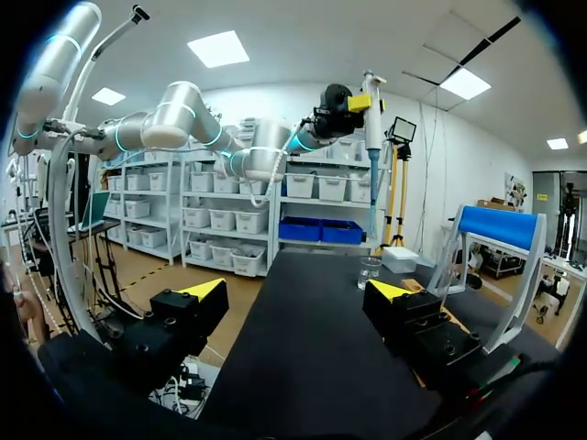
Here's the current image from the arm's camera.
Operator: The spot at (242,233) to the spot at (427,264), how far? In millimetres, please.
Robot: ~1790 millimetres.
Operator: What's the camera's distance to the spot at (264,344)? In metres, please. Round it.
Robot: ~0.28 metres.
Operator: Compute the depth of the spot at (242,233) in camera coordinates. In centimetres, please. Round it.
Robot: ~202 centimetres.
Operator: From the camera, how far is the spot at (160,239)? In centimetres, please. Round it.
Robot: ~238 centimetres.
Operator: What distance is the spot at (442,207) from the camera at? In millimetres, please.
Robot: ~2340 millimetres.
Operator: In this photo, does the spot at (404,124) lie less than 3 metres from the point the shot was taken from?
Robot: Yes.
